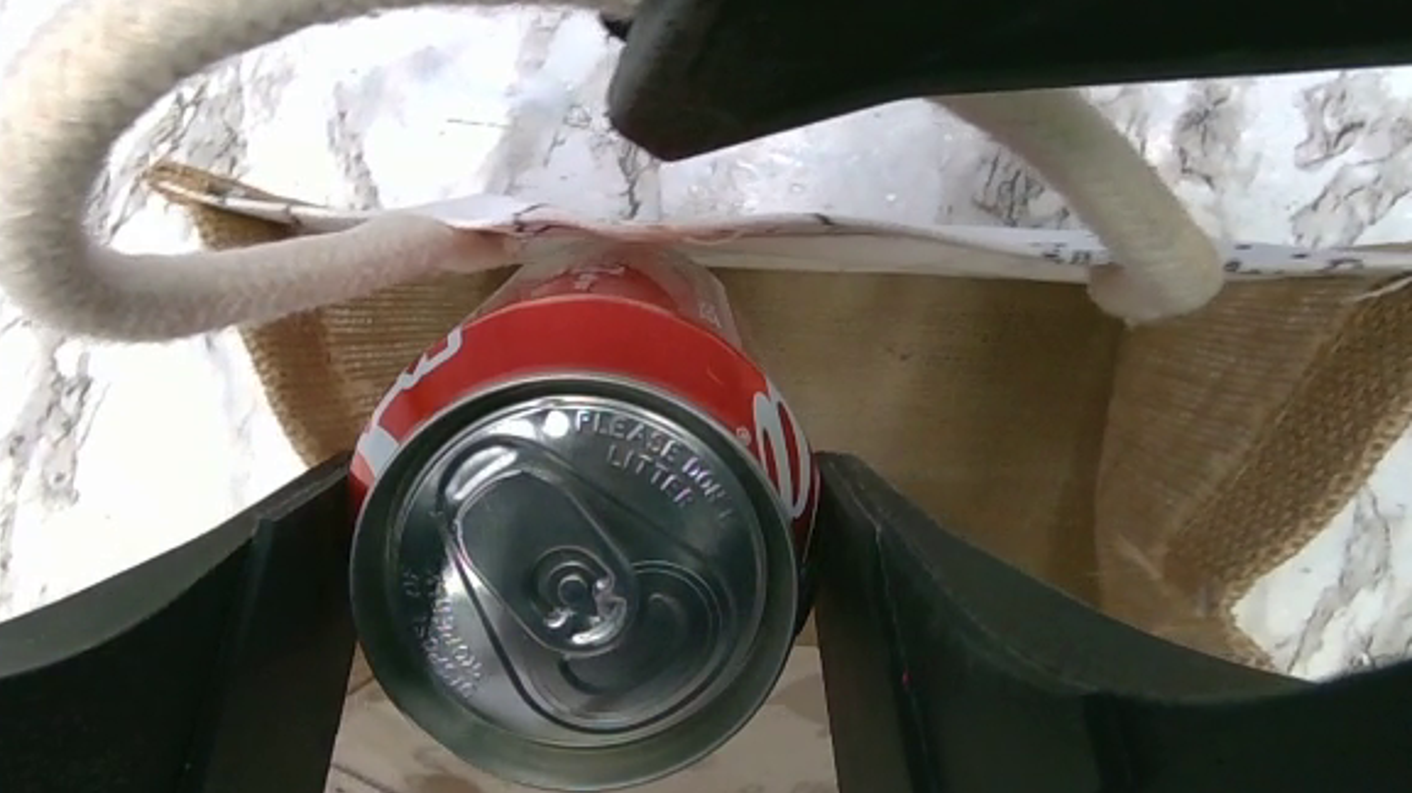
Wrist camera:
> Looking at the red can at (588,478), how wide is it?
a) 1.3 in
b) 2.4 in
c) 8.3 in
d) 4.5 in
b) 2.4 in
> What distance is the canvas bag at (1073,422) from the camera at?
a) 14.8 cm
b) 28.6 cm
b) 28.6 cm
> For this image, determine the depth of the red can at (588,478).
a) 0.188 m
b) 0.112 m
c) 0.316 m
b) 0.112 m
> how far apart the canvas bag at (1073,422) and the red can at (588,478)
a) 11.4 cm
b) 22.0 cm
b) 22.0 cm
